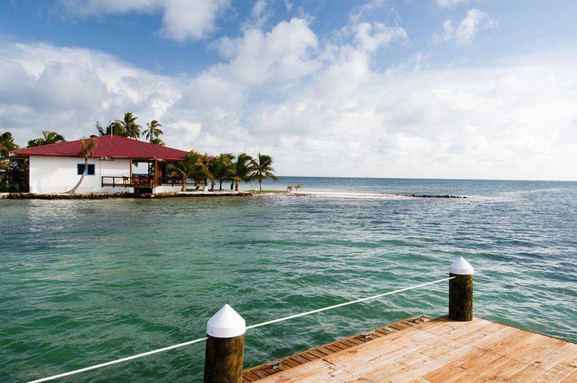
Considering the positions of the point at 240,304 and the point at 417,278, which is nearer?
the point at 240,304

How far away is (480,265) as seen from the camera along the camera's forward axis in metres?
12.1

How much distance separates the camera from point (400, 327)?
5.24 meters

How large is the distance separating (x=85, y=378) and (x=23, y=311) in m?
3.22

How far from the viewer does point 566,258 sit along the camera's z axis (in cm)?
1367

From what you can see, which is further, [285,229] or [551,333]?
[285,229]

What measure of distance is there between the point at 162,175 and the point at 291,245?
2825cm

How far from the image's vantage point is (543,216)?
1168 inches

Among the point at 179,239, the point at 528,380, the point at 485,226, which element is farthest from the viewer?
the point at 485,226

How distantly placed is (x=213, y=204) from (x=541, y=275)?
23006mm

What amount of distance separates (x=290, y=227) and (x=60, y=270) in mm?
10933

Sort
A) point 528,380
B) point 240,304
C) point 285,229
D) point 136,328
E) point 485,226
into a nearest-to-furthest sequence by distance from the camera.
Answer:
point 528,380 < point 136,328 < point 240,304 < point 285,229 < point 485,226

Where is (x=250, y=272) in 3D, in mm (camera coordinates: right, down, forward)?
(-1056, 2276, 10104)

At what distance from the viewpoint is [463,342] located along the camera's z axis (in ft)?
15.0

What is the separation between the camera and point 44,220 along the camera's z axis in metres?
18.5

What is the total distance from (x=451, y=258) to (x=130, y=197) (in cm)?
2849

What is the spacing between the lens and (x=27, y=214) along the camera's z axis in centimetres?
2047

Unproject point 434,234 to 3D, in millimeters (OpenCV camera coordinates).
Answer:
(7383, 2159, 18237)

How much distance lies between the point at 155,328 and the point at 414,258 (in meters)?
8.98

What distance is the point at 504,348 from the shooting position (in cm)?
444

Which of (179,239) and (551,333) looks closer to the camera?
(551,333)

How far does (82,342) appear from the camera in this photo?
5.90 meters

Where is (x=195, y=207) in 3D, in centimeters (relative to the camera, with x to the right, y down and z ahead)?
(-690, 121, 2655)
